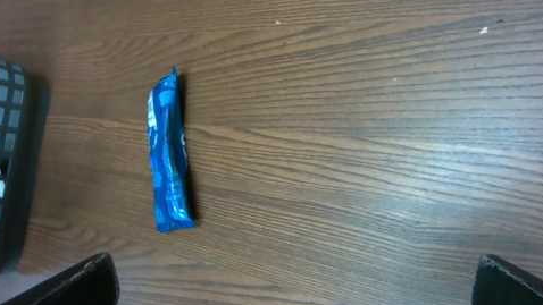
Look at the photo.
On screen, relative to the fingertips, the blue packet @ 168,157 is higher.
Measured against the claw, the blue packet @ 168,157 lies left.
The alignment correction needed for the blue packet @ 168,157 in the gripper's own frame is 148 mm to the left and 127 mm down.
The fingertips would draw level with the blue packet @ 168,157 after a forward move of 310 mm.
